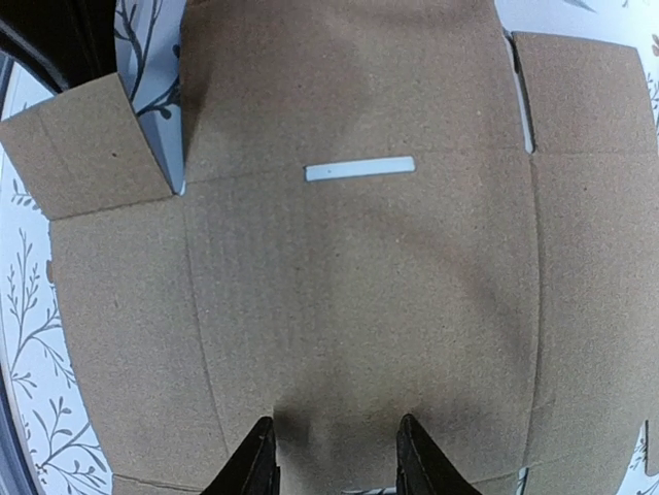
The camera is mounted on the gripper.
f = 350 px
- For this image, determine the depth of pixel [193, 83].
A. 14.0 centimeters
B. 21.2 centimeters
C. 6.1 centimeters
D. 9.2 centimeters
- D
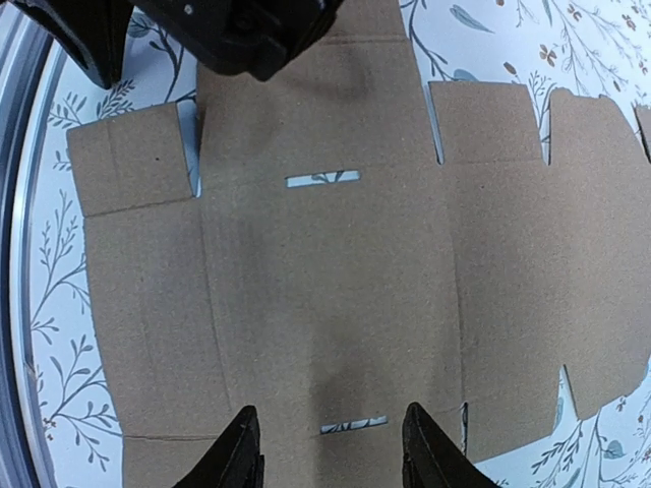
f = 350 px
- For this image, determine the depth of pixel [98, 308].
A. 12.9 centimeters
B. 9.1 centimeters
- A
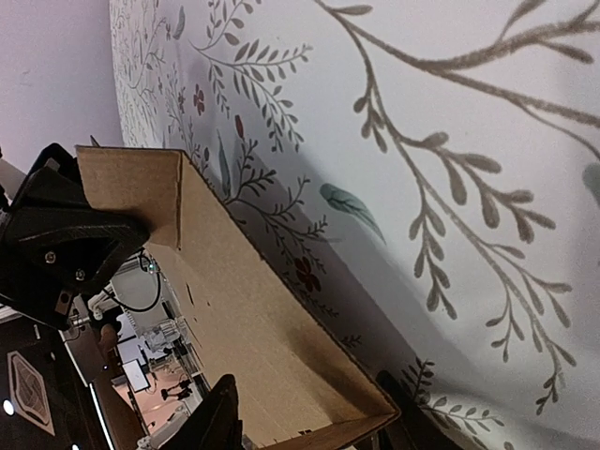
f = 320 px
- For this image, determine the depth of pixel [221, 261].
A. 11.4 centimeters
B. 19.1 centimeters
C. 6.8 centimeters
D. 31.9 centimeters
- A
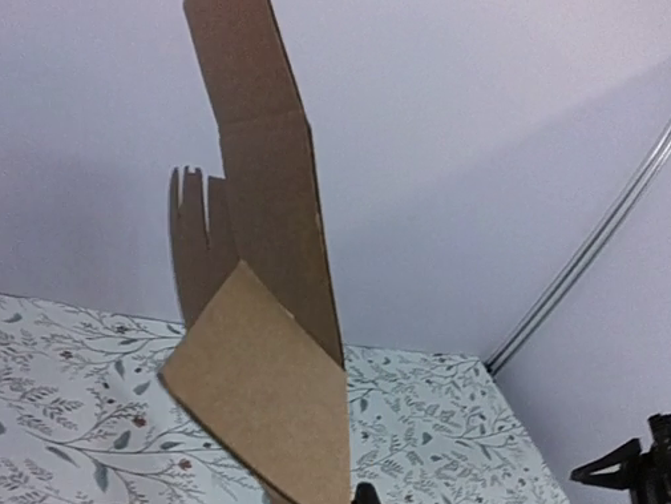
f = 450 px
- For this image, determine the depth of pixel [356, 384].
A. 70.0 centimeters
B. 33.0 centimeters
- A
